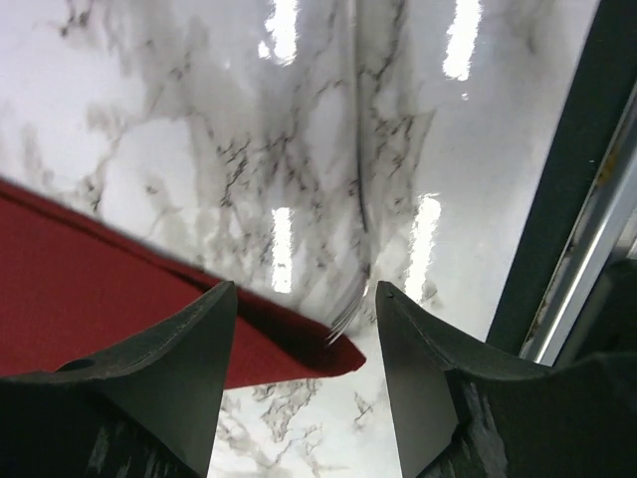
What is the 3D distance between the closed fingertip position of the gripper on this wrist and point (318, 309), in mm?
63

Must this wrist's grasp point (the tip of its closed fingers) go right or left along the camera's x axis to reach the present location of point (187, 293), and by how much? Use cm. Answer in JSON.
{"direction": "left", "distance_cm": 6.3}

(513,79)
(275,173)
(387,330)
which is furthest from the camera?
(275,173)

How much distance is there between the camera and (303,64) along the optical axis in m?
0.153

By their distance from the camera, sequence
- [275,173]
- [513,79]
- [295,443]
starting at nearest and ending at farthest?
[513,79], [275,173], [295,443]

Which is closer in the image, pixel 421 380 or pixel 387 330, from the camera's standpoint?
pixel 421 380

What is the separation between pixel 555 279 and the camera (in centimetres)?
19.4

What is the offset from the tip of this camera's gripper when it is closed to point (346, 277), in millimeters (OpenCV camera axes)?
(19, -1, 49)

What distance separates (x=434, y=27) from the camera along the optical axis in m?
0.144

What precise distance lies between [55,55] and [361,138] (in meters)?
0.131

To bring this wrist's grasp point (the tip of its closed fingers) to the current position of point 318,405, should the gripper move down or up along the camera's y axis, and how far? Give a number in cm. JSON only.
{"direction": "down", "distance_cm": 8.4}

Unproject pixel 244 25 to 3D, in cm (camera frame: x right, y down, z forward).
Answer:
(-2.9, -8.2, 14.8)

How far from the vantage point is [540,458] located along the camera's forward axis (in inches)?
1.78

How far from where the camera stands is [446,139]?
0.163 m

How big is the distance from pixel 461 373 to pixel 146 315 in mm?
191

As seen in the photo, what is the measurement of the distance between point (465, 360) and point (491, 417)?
0.084ft

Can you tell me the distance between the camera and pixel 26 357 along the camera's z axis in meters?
0.238

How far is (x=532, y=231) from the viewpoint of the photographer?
0.593ft

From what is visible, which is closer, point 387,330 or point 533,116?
point 387,330

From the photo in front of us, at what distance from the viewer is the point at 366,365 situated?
0.742ft

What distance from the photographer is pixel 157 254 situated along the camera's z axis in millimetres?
199

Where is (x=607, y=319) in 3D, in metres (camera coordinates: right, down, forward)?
(0.144, 0.039, 0.193)

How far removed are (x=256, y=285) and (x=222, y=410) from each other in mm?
105

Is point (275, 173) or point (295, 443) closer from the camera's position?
point (275, 173)

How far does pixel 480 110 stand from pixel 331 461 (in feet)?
0.798

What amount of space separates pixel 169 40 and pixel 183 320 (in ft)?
0.372

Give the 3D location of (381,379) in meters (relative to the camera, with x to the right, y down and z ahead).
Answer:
(0.036, 0.082, 0.231)
